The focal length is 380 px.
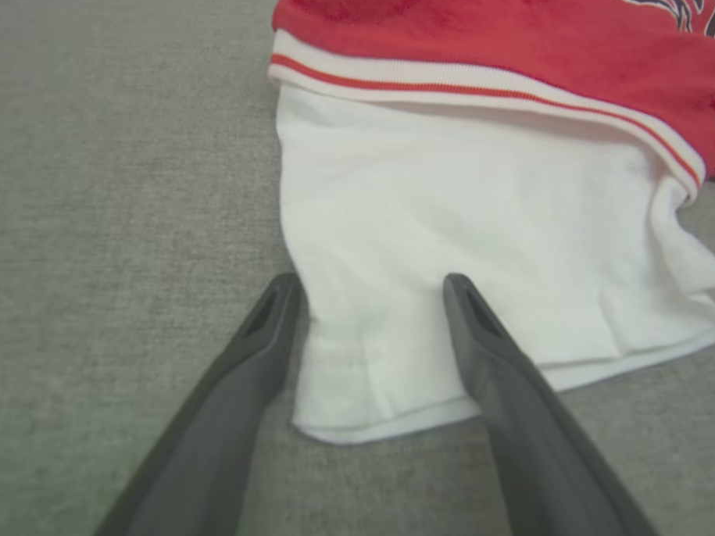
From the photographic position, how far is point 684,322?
0.101m

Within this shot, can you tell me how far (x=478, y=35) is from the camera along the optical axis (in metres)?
0.149

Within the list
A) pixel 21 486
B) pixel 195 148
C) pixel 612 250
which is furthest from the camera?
pixel 195 148

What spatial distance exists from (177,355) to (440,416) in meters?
0.063

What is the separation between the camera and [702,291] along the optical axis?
0.098 metres

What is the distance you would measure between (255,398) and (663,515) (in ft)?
0.314

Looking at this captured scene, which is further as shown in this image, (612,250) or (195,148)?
(195,148)

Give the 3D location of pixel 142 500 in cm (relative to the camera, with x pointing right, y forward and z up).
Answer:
(-3.0, 5.5, -3.2)

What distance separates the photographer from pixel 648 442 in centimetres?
9.0

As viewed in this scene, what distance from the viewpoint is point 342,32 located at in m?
0.135

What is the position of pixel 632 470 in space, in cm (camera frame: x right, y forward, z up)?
(6.6, 8.6, -4.9)

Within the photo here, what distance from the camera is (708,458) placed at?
89 mm

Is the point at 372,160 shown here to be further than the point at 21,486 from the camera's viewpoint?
Yes

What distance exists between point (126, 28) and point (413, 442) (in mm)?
221

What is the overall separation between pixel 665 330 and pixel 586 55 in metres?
0.105

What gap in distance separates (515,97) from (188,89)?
0.124 m

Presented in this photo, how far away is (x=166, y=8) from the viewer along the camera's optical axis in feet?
0.657

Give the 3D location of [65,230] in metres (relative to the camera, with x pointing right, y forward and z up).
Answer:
(-0.081, 0.110, 0.010)

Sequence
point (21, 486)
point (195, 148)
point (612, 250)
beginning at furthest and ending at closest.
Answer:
point (195, 148), point (612, 250), point (21, 486)

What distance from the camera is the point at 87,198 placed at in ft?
0.383

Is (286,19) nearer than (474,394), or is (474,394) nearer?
(474,394)

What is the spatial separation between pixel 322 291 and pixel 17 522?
76 millimetres

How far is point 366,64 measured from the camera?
0.454 ft
